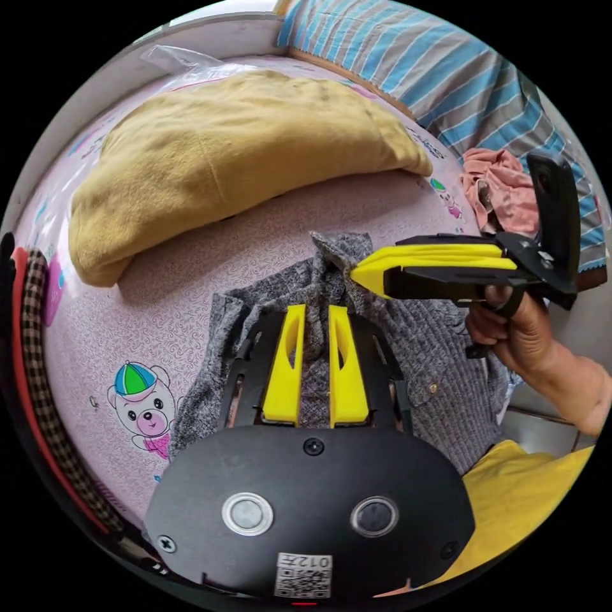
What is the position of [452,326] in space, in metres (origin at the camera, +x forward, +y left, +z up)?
(0.247, -0.246, -0.024)

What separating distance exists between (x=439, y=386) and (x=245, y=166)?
0.39m

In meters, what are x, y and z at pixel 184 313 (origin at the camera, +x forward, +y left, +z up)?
(0.167, 0.133, -0.002)

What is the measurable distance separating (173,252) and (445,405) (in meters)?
0.46

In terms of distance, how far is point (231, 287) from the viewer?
0.18 meters

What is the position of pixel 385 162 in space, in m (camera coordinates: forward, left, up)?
(0.201, -0.117, 0.227)

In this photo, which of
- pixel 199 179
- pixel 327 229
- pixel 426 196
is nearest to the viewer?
pixel 199 179

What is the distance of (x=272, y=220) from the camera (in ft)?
0.67

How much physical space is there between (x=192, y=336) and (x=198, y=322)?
0.056 ft

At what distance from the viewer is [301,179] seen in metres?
0.18

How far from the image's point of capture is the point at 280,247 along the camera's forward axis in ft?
0.66

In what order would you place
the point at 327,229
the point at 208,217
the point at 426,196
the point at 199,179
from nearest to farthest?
the point at 199,179
the point at 208,217
the point at 327,229
the point at 426,196

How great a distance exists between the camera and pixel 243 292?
175 millimetres

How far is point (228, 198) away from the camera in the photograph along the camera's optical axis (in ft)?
0.49

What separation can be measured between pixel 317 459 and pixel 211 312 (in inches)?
6.48

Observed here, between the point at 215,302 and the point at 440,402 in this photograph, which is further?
the point at 440,402

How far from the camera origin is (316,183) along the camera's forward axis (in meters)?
0.23

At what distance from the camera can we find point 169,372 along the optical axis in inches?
6.08

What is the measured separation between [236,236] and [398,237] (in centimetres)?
23.6

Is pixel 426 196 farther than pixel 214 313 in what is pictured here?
Yes

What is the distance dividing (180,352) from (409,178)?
1.668 ft

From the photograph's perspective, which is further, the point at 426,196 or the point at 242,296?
the point at 426,196

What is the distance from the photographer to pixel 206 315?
0.17m
